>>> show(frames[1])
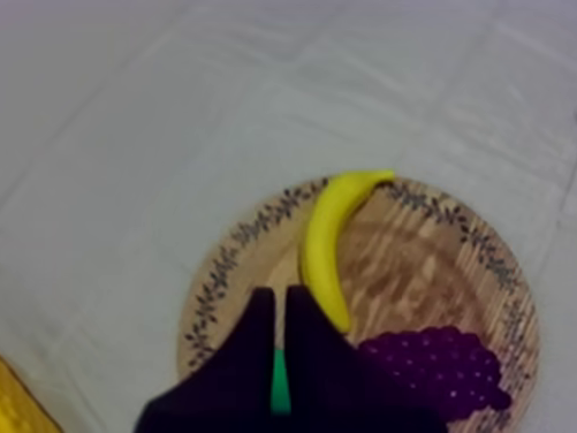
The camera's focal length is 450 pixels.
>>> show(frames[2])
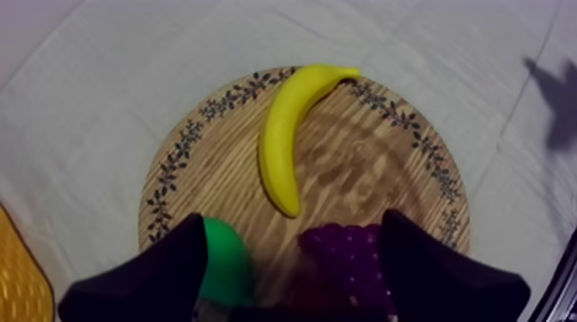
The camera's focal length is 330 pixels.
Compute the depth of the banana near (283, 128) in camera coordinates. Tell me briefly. 12.2 inches.
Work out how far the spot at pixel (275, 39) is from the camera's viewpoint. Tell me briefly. 14.9 inches, roughly.
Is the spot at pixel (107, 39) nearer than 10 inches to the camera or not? no
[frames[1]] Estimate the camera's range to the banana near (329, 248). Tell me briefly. Its depth is about 15.8 inches.
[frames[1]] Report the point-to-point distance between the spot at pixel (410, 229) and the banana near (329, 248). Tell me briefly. About 3.3 inches.
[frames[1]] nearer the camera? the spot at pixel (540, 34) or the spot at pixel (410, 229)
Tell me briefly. The spot at pixel (410, 229) is nearer the lens.
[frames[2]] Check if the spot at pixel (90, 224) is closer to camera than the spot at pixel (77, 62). yes
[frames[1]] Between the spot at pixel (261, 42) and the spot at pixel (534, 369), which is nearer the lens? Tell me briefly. The spot at pixel (534, 369) is closest.
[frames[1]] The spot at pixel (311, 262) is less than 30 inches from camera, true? yes
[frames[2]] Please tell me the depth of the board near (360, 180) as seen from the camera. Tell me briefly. About 12.6 inches from the camera.
